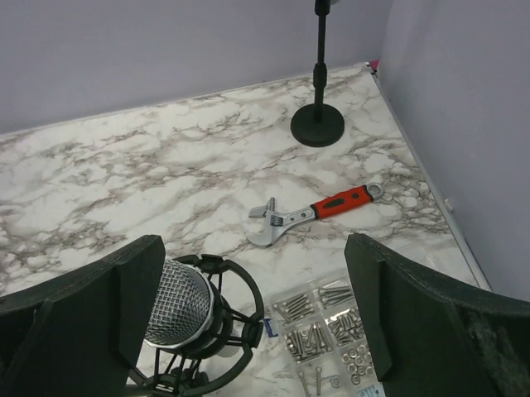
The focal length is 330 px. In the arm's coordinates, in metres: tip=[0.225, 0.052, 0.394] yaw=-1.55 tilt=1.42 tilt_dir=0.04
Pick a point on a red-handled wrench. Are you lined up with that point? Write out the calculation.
Red-handled wrench: pixel (310, 212)
Where the gripper would land if lowered straight down: (292, 350)
Gap right in the picture ≈ 0.044 m
Gap up in the picture ≈ 0.218 m
Picture right, in the arm's axes = (cos(yaw), sin(yaw)) = (cos(-1.55), sin(-1.55)) = (0.021, -1.000)
Picture up, in the arm's axes = (-sin(yaw), cos(yaw)) = (1.000, 0.021)
Move = gap right × picture right + gap up × picture up = 0.044 × (0.021, -1.000) + 0.218 × (1.000, 0.021) = (0.219, -0.039) m
Goal = tip + move = (0.225, 0.052) + (0.219, -0.039) = (0.444, 0.013) m
Length of the move = √(0.219² + (-0.039)²) = 0.222 m
Lined up (within 0.02 m)? 0.222 ≥ 0.02, so no
